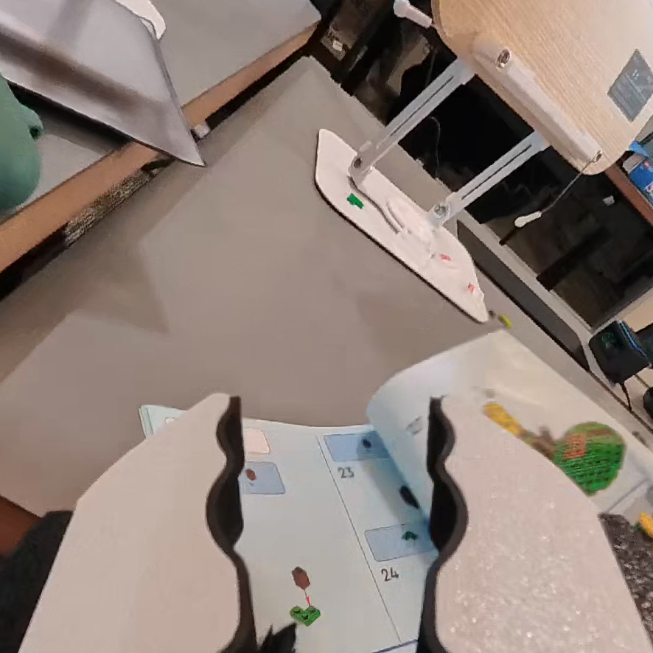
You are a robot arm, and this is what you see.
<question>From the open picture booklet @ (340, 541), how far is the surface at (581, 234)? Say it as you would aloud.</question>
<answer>seventy-nine inches</answer>
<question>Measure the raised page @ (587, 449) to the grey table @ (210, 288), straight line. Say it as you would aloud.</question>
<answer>nine inches</answer>
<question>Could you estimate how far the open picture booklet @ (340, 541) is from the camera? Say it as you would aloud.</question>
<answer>ten inches</answer>
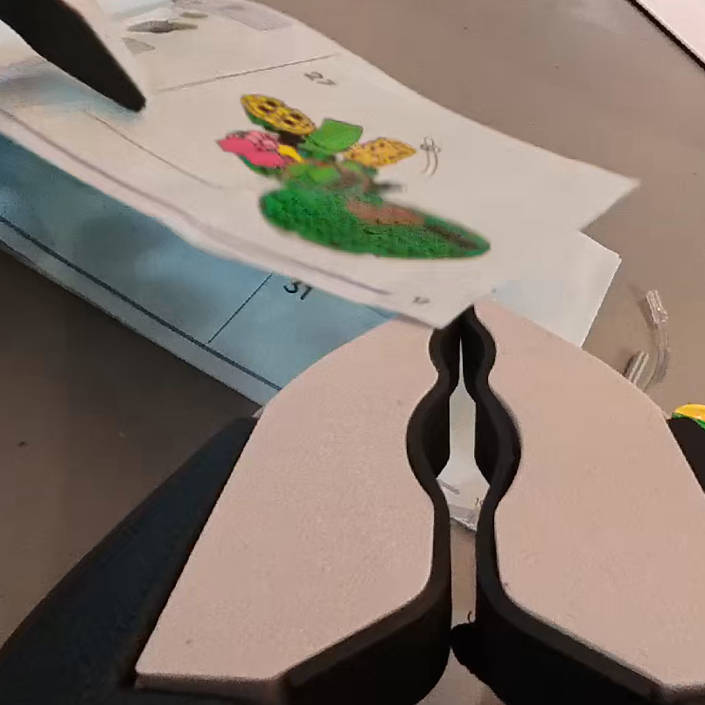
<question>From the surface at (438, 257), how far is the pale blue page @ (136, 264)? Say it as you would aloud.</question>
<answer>four inches</answer>
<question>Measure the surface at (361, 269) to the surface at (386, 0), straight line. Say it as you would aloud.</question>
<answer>nine inches</answer>
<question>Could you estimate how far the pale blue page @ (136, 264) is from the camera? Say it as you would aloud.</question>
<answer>nine inches</answer>
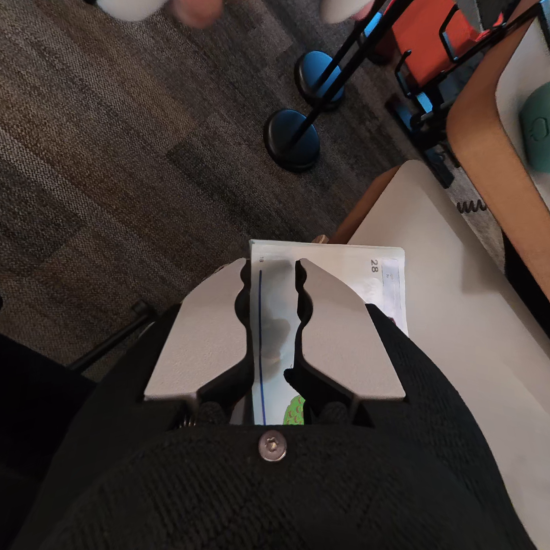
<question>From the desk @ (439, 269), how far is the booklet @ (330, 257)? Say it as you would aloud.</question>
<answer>four inches</answer>
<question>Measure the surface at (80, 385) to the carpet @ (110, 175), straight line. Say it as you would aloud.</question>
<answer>twenty-six inches</answer>
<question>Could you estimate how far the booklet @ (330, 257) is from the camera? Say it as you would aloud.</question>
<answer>six inches</answer>
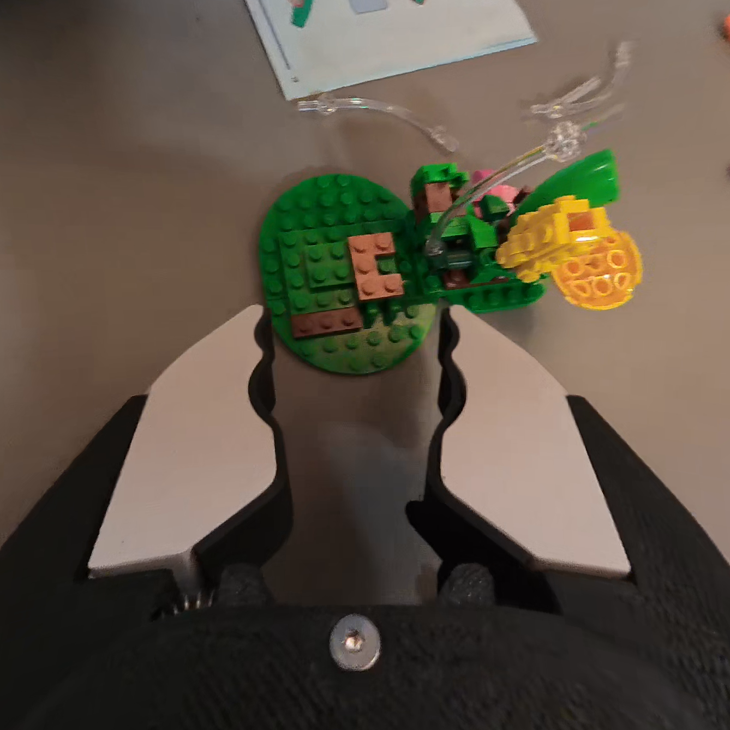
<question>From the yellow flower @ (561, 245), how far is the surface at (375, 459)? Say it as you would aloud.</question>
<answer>four inches</answer>
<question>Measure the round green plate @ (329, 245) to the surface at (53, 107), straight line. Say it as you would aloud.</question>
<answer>five inches</answer>
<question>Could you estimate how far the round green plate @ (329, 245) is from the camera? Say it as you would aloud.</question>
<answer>six inches</answer>
